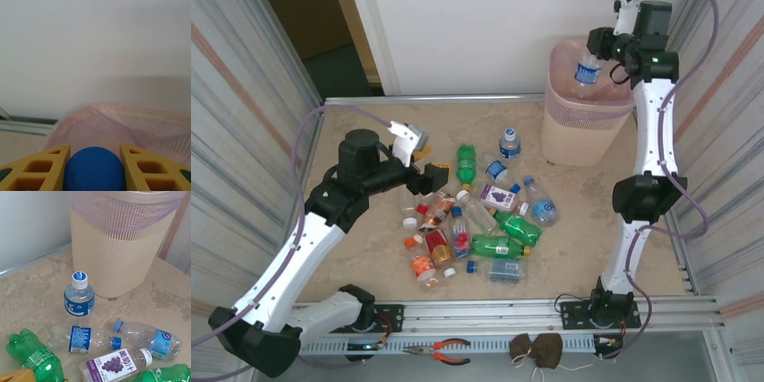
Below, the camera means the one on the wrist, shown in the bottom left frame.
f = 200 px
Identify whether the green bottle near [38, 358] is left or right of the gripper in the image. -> Left.
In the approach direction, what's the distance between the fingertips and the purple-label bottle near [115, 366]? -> Approx. 9.1 inches.
